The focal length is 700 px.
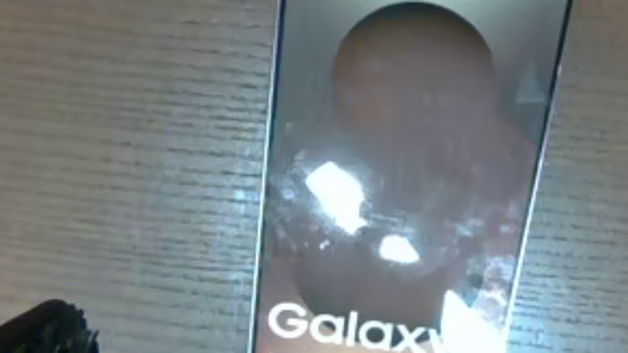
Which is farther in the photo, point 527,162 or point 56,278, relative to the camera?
point 56,278

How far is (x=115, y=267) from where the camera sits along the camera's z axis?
0.751ft

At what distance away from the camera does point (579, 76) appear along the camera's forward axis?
18.8 centimetres

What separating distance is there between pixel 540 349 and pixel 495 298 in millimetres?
33

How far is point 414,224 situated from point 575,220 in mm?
50

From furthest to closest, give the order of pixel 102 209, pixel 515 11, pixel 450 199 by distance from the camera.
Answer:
pixel 102 209, pixel 450 199, pixel 515 11

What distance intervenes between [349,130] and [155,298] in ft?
0.279

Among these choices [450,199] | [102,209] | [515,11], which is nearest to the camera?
[515,11]

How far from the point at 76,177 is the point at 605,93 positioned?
156 millimetres

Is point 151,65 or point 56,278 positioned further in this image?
point 56,278

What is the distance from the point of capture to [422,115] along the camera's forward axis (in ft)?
0.622

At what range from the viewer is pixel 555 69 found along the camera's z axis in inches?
7.02

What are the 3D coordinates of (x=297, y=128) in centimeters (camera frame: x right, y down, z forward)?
(-0.4, -1.4, 19.6)

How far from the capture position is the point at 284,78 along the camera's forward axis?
0.623ft

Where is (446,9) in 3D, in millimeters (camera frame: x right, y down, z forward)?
(35, -43, 176)

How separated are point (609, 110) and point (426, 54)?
0.057m

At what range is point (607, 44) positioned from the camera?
18.4cm

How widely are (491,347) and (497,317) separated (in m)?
0.010

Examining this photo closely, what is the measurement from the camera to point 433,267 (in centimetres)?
20.6

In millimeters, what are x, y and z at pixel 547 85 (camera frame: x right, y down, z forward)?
(63, -24, 181)

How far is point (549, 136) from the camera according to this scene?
19.6 centimetres

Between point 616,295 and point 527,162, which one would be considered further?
point 616,295

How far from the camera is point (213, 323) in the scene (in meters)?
0.233
